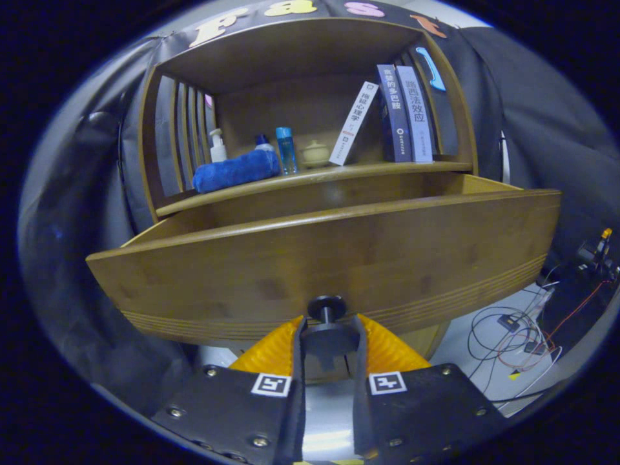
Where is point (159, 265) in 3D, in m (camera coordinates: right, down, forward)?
(-0.119, 0.027, 0.133)

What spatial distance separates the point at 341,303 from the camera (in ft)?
0.429

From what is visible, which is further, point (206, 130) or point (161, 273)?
point (206, 130)

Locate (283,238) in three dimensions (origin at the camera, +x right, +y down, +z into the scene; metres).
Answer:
(-0.015, 0.004, 0.118)

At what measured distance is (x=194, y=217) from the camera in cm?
34.7

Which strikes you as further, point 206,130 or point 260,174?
point 206,130

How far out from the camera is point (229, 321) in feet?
0.491

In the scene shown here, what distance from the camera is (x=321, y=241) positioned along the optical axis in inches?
4.63

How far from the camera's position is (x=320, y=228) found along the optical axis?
114mm

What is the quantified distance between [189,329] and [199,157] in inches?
18.31

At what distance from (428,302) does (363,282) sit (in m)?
0.061

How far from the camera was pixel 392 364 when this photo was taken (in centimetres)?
6.9

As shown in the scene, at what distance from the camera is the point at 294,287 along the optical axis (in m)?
0.132

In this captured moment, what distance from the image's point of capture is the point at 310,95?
51.7 centimetres

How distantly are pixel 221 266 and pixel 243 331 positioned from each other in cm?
7.3

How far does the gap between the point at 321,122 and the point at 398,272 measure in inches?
23.28

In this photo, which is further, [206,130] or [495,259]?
[206,130]
